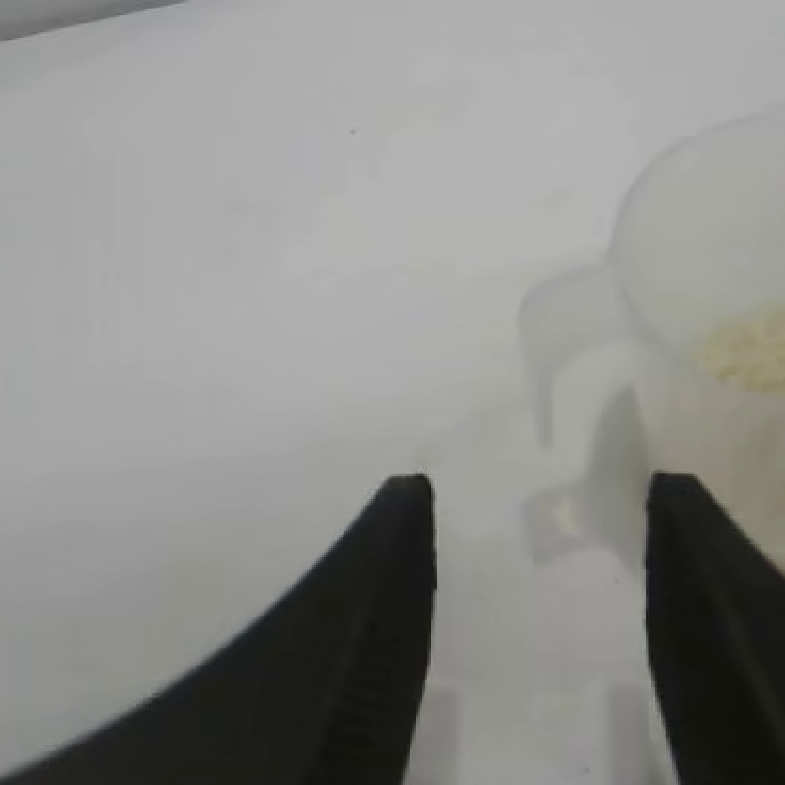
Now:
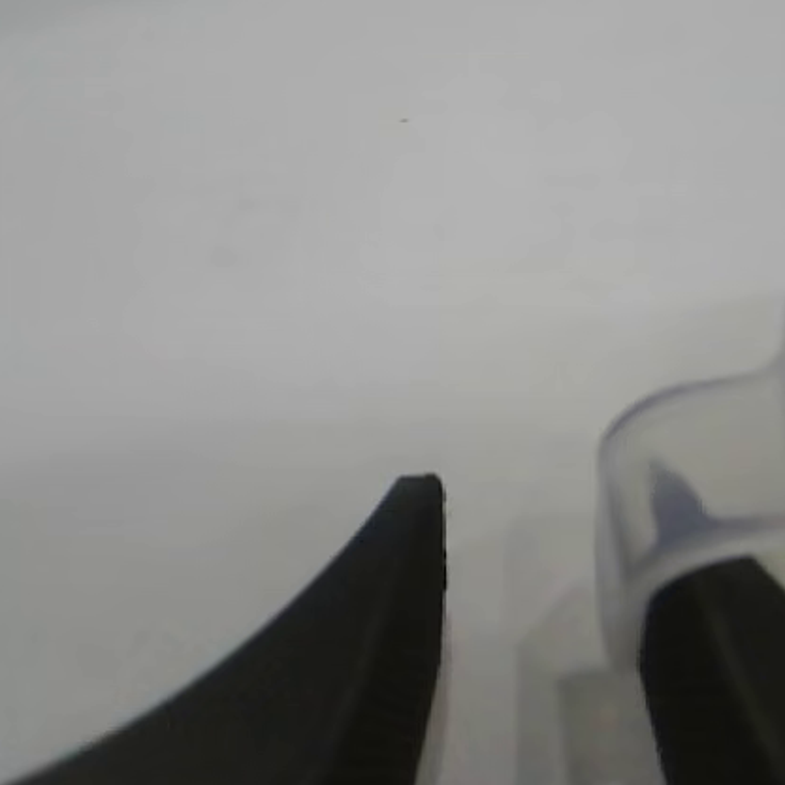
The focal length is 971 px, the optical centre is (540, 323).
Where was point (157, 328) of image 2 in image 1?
[173, 313]
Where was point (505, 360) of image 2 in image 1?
[452, 304]
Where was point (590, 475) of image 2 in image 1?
[524, 377]
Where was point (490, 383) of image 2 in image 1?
[442, 322]
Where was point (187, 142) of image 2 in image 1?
[166, 163]
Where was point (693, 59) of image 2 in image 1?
[575, 53]
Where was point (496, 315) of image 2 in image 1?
[440, 272]
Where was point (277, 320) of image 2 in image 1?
[269, 296]
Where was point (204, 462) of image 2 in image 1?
[231, 405]
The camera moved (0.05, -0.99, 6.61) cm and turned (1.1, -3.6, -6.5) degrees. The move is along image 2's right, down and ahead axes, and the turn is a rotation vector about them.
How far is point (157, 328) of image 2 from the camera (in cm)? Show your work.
Same point in image 1: (173, 313)
Lens distortion: small
With the camera's turn undone = (173, 313) rotated by (-1.1, 3.6, 6.5) degrees = (244, 294)
Shift in x = 244 - 157 = 87 px
Pixels from centre = 244 - 540 = -296 px
Depth = (focal length * move right - pixels from centre * move ahead) / shift = (971 * 0.05 - (-296) * 6.61) / 87 = (48.55 - (-1956.56)) / 87 = 2005.11 / 87 = 23.0 cm
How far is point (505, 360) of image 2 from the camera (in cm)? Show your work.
Same point in image 1: (452, 304)
Lens distortion: small
With the camera's turn undone = (452, 304) rotated by (-1.1, 3.6, 6.5) degrees = (515, 316)
Shift in y = 316 - 360 = -44 px
Pixels from centre = 316 - 323 = -7 px
Depth = (focal length * move down - pixels from centre * move ahead) / shift = (971 * (-0.99) - (-7) * 6.61) / (-44) = (-961.29 - (-46.27)) / (-44) = -915.02 / (-44) = 20.8 cm
